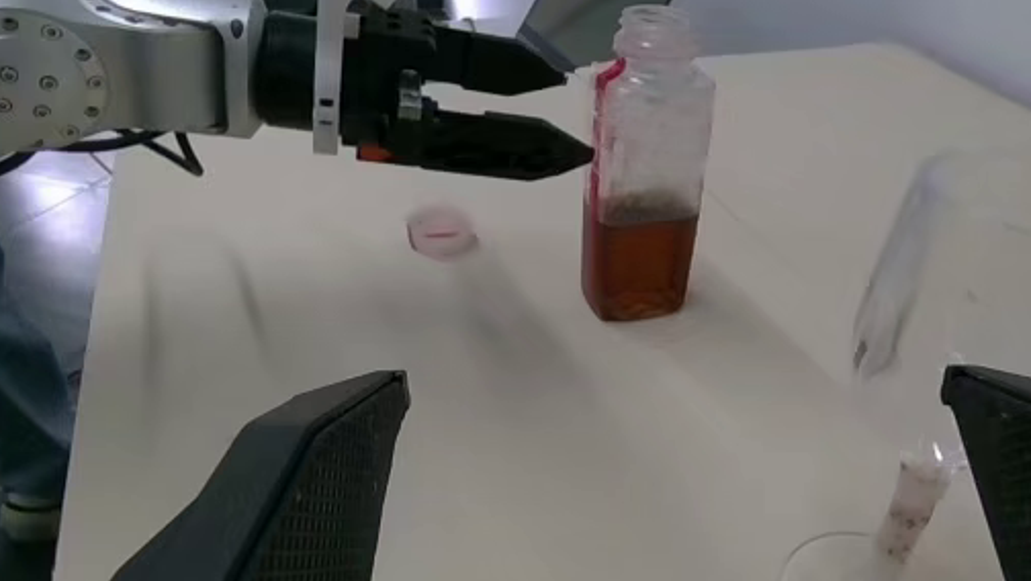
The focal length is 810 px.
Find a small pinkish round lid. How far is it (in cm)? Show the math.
Position in the image: (440, 230)
Edge pixels: (408, 233), (475, 233)
Apparent size = 475 − 408 = 67 px
Actual size ≈ 4.0 cm
Distance from the camera = focal length × actual size ÷ apparent size = 810 × 4.0 ÷ 67 = 48.4 cm
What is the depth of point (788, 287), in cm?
46.1
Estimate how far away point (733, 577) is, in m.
0.306
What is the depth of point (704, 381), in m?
0.395
